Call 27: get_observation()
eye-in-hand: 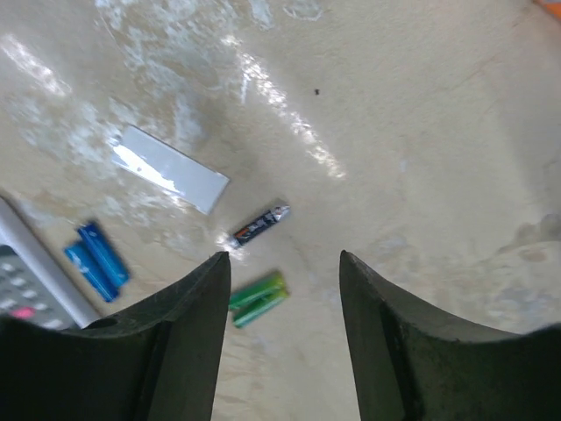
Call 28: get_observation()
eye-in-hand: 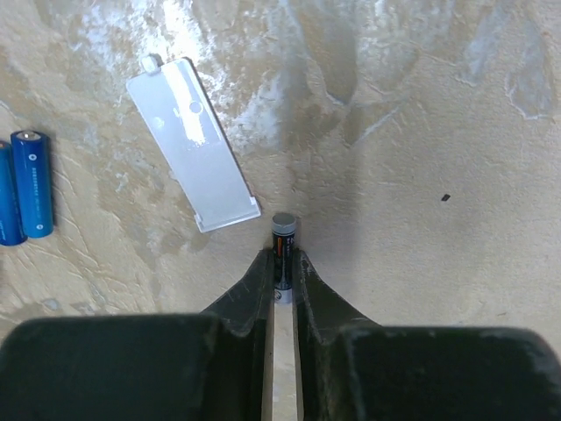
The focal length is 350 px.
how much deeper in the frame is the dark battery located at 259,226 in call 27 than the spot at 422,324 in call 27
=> 0.150m
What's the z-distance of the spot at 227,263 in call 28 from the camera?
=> 0.154m
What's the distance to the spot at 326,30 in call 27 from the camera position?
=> 0.188m
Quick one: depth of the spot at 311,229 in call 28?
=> 0.143m
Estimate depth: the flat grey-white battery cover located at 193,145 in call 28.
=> 0.124m
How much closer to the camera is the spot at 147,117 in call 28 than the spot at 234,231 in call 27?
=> 0.103m
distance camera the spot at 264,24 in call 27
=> 0.181m
